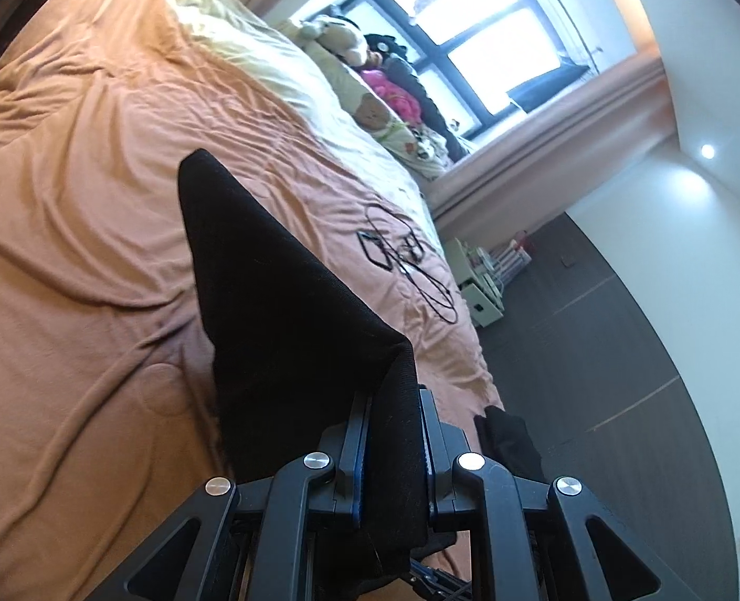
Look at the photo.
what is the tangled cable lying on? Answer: the orange bedding
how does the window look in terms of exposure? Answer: it's blown out, with the glass looking mostly bright white.
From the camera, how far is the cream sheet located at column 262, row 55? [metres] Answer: Approximately 0.71 m.
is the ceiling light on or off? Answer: the ceiling light is on.
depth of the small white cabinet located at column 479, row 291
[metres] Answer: Approximately 1.66 m.
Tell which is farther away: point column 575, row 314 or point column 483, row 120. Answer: Point column 483, row 120.
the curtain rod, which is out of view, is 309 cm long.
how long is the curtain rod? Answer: 309 cm
